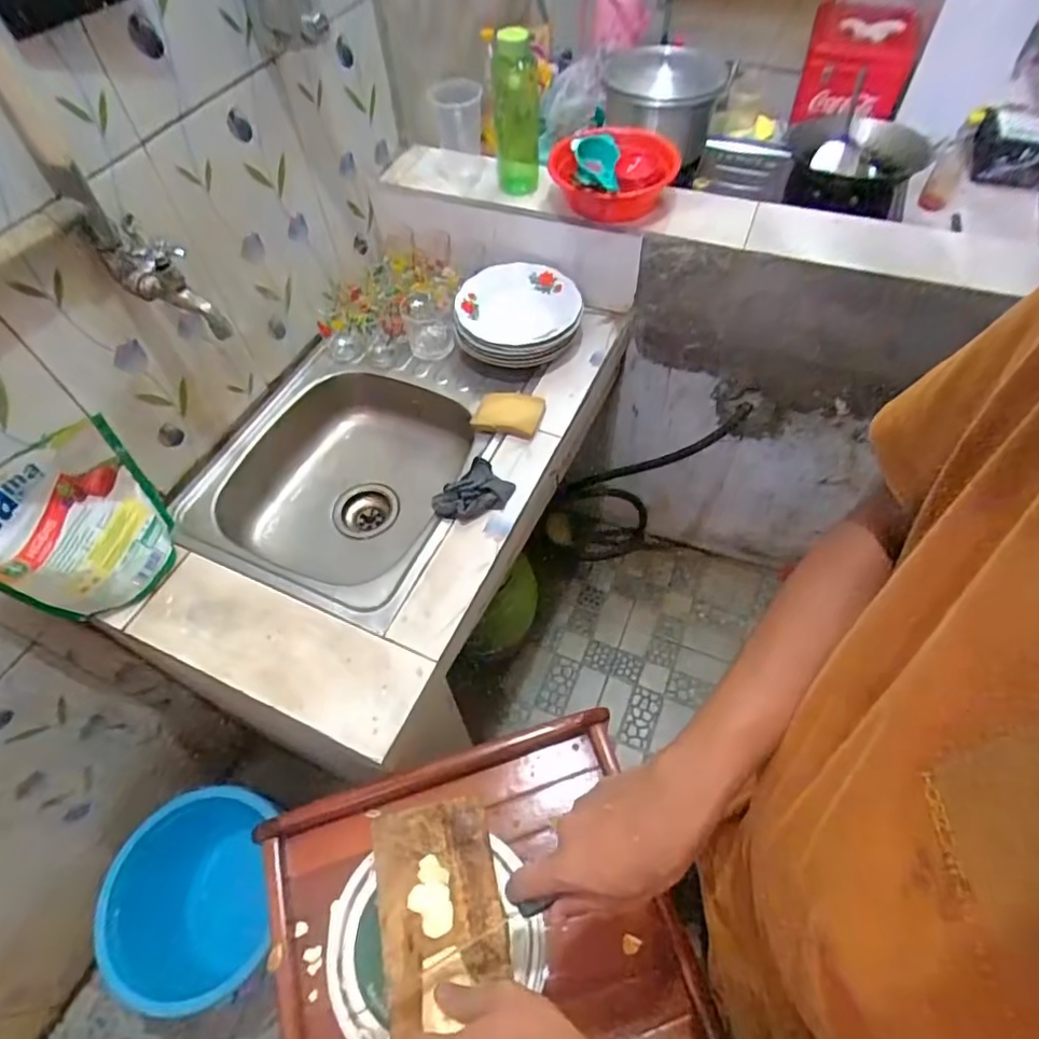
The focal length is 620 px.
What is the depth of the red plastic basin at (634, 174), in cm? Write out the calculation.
Endpoints: (547, 166), (680, 166)
Actual size ≈ 22.3 cm
Size in the image = 680 − 547 = 133 px
Distance from the camera = focal length × actual size ÷ size in the image = 620 × 22.3 ÷ 133 = 104.0 cm
